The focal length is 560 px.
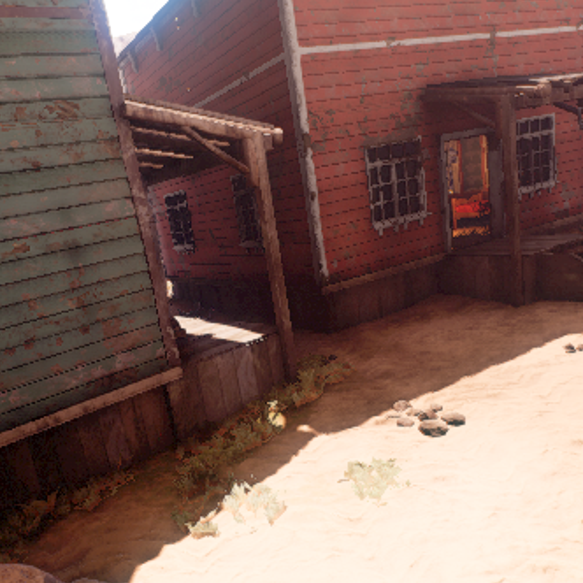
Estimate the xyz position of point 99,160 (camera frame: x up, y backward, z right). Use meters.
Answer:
(1.42, -6.21, -2.16)

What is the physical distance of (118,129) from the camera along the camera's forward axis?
6357 millimetres

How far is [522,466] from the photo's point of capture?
5430 millimetres

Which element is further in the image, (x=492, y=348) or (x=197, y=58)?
(x=197, y=58)

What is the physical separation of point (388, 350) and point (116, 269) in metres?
4.91

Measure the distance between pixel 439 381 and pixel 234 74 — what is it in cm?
743

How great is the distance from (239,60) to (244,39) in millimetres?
413

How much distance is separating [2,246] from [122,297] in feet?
4.71

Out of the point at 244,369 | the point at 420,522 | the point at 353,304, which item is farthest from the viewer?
the point at 353,304

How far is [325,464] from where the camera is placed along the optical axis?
592cm

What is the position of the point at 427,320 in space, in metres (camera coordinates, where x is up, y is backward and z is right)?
(-0.62, -10.97, 2.45)

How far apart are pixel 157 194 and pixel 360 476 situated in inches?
501

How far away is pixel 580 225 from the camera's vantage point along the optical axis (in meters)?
14.6

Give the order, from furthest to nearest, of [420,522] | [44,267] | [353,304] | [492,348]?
[353,304] → [492,348] → [44,267] → [420,522]

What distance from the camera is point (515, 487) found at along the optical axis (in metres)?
5.11

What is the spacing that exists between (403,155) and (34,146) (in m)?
7.76

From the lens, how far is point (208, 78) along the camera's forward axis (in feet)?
41.2

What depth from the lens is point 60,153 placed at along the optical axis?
5.91 m

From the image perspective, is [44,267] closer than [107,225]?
Yes

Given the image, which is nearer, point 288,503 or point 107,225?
point 288,503

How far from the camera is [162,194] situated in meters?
16.1

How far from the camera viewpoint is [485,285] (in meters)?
11.6

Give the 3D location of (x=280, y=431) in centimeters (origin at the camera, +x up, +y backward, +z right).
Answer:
(-173, -677, -17)
